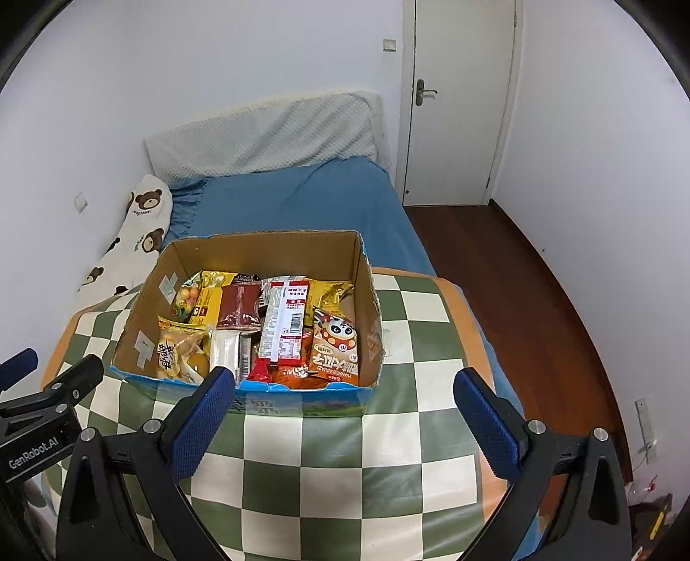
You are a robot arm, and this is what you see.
Which lies at the greater depth: point (512, 131) or the cloth at (345, 453)? Format: JSON -> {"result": "point (512, 131)"}
Please verify whether the lens is less than 2600 millimetres from the white door at (457, 99). Format: JSON -> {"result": true}
How far away from the viewer does point (465, 183) sit in millimeters? Format: JSON -> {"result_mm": 1903}
What depth would a depth sensor at the camera report for point (279, 227) in millimeters? Format: JSON -> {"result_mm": 1133}
Let me know the depth of point (147, 386). In millimeters, please. Format: JSON -> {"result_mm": 258}
between point (471, 81) and point (271, 284) which is further from camera
Format: JSON -> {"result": "point (471, 81)"}
